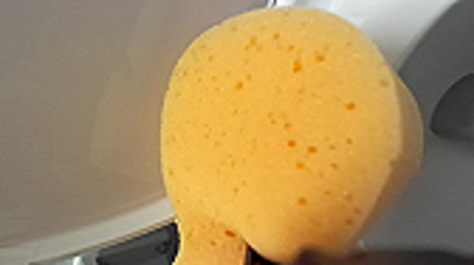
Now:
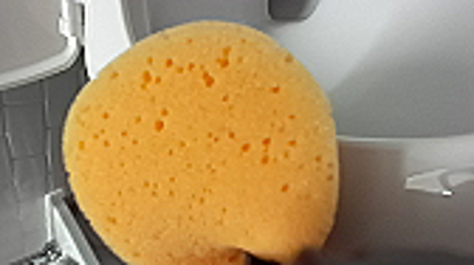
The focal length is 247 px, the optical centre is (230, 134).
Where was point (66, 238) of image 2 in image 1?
out of view
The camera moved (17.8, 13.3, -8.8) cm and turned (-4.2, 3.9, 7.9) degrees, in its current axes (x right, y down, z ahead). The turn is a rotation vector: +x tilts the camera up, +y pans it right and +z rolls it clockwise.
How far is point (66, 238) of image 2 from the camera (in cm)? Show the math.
Match in image 1: out of view, so can't triangulate
Depth by eye: about 74.1 cm
